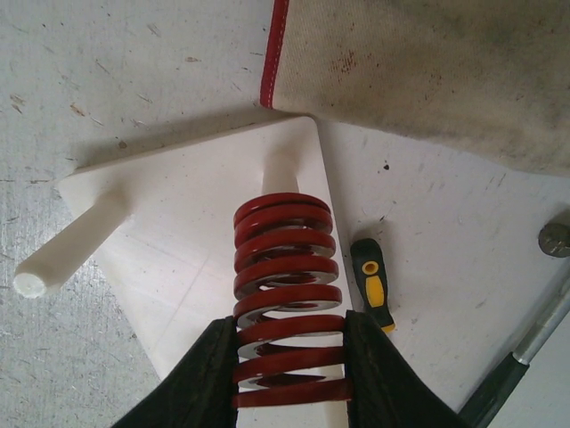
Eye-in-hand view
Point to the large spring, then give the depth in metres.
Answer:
(x=283, y=268), 0.091 metres
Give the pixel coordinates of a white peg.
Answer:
(x=282, y=174)
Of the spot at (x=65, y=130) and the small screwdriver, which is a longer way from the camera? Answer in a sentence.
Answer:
Of the spot at (x=65, y=130) and the small screwdriver, the one farther from the camera is the small screwdriver.
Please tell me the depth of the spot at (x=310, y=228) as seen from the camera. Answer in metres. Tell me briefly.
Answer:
The spot at (x=310, y=228) sits 0.103 metres from the camera.
